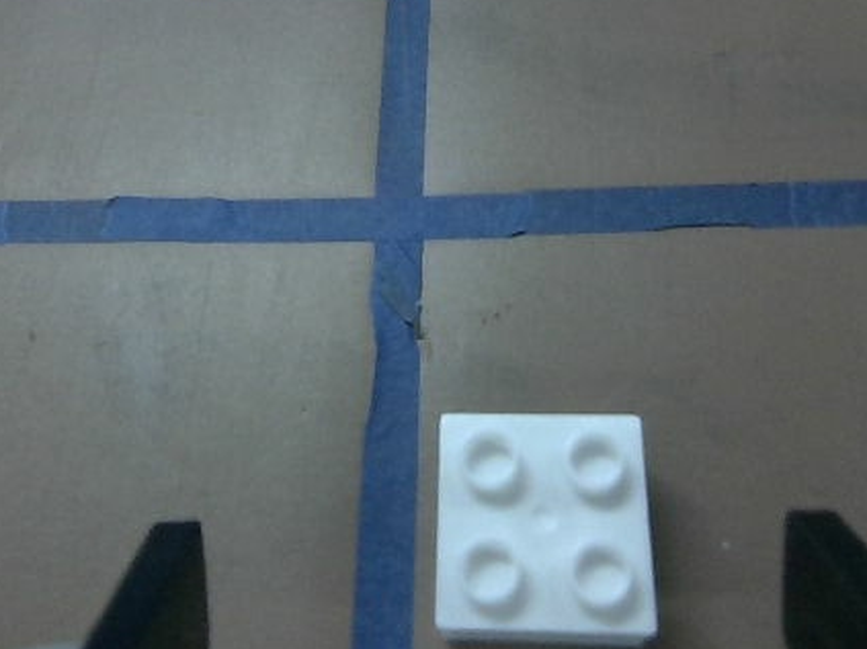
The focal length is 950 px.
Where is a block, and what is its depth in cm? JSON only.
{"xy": [544, 531], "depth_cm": 14.3}
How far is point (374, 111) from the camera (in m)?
0.207
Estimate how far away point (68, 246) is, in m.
0.199
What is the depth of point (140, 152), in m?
0.209
